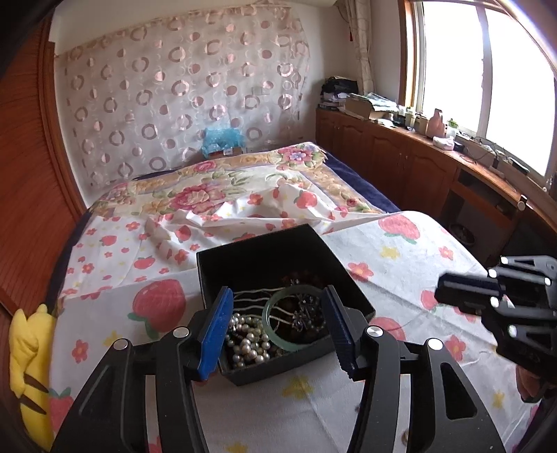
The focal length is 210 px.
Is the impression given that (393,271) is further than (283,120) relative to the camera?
No

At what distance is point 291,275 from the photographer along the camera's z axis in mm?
245

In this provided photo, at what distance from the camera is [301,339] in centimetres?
18.1

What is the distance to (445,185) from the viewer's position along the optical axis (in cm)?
95.9

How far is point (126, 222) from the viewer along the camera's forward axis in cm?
78.1

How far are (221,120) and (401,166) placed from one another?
1.541 meters

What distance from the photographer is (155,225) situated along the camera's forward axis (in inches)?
29.41

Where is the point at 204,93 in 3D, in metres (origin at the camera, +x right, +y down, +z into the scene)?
(-0.629, -1.233, 1.458)

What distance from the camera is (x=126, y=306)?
213mm

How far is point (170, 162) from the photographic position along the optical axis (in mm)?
1703

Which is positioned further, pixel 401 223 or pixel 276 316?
pixel 401 223

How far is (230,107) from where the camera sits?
5.371ft

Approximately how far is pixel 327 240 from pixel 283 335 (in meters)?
0.160

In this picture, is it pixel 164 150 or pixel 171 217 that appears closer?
pixel 171 217

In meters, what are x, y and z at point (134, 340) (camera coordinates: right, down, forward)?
(-0.162, 0.116, 0.180)

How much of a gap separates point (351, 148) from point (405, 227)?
1584 millimetres

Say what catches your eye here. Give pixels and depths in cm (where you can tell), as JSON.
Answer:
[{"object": "black box", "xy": [279, 251], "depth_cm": 23.7}, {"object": "green bangle", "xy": [279, 321]}, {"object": "white pearl necklace", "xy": [249, 340]}, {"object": "yellow plush toy", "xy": [30, 352]}]

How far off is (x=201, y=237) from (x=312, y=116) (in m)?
1.842
